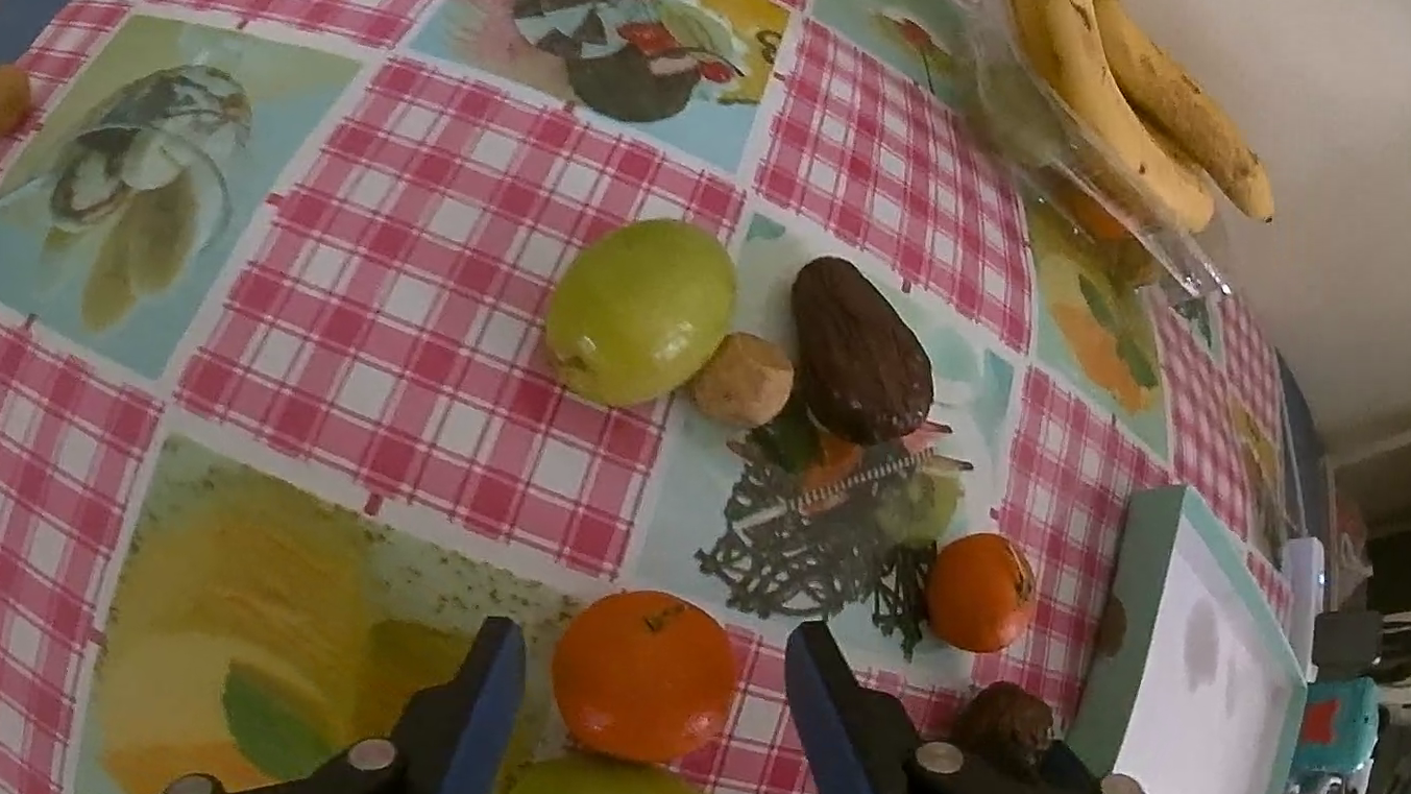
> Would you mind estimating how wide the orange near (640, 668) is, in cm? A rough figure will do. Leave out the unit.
4
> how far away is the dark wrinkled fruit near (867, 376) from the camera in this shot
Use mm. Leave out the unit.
161
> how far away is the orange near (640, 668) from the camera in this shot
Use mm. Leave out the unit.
124
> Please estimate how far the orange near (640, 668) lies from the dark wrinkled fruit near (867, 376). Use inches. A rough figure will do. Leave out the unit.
4
